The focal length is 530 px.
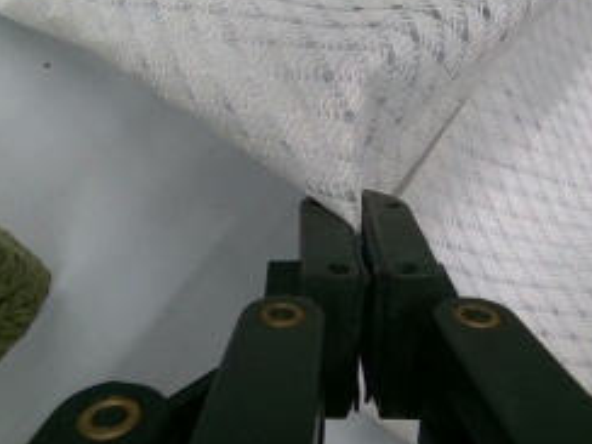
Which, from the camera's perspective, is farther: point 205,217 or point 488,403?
point 205,217

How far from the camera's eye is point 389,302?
78 mm

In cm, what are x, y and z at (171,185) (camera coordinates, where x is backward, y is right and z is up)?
(-14.2, -3.3, 1.0)

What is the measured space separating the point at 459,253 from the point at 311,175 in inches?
2.23

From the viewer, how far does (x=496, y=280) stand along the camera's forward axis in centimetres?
14.2

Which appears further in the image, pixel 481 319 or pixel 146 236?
pixel 146 236

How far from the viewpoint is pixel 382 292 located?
80 mm

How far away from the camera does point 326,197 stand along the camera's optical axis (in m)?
0.10

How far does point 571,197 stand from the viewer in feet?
0.51

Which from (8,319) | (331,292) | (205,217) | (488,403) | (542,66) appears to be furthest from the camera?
(542,66)

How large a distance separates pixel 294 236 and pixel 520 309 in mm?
65

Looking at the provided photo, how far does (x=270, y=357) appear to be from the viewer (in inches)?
2.56

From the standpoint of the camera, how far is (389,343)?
79mm

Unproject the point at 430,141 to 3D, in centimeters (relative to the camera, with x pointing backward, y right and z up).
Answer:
(-14.7, 3.8, 2.2)

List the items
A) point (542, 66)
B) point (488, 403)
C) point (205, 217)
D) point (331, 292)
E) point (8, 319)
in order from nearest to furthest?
1. point (488, 403)
2. point (331, 292)
3. point (8, 319)
4. point (205, 217)
5. point (542, 66)

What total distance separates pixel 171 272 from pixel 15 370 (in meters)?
0.04

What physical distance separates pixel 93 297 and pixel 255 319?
7.3 centimetres

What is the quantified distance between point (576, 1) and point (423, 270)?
5.66 inches

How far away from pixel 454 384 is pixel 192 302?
8.1 cm

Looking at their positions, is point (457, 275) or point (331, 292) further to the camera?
point (457, 275)

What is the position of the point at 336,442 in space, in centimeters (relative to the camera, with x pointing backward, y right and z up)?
(-12.7, 1.0, -5.4)

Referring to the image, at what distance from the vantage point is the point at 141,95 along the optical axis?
0.488ft

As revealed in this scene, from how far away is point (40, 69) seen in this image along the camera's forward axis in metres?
0.15
